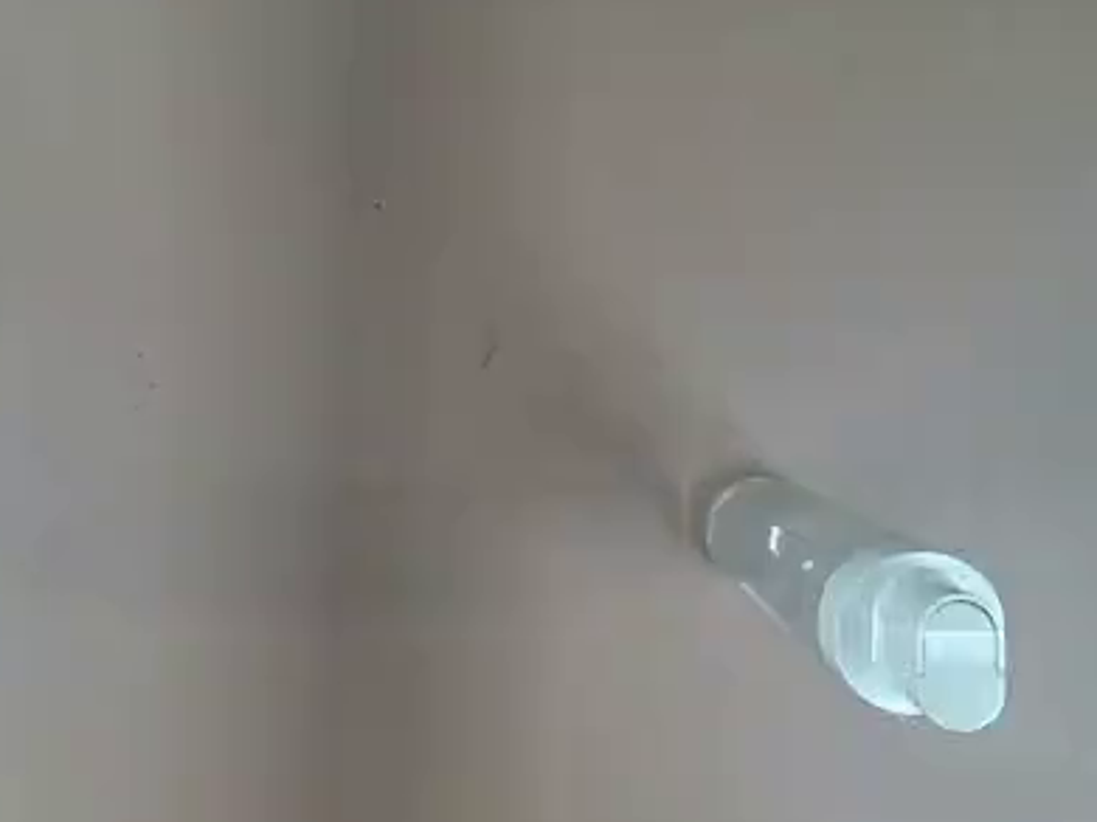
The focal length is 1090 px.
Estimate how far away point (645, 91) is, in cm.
56.9
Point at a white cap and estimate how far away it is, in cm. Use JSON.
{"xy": [909, 617], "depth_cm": 36.7}
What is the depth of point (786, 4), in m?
0.560
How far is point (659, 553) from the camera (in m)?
0.607
